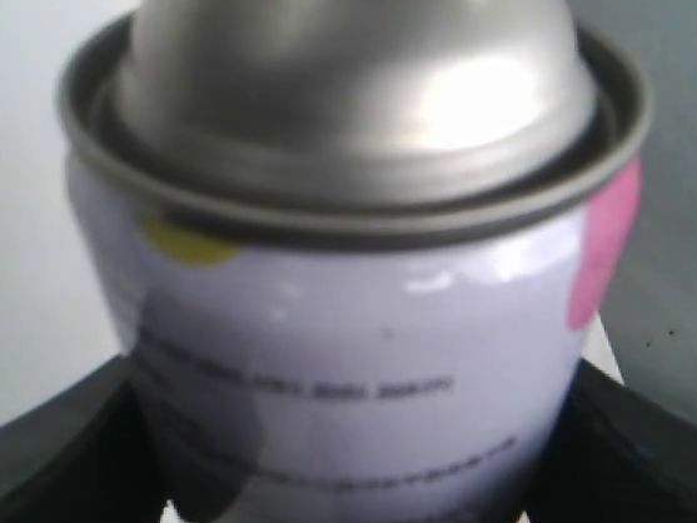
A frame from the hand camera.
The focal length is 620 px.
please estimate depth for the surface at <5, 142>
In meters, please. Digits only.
0.248
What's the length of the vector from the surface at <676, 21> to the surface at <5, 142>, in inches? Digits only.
24.6
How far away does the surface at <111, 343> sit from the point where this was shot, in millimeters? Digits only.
266
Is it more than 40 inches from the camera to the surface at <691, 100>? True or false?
false
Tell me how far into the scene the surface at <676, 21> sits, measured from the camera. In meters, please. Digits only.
0.615
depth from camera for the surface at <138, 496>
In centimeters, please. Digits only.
10.2
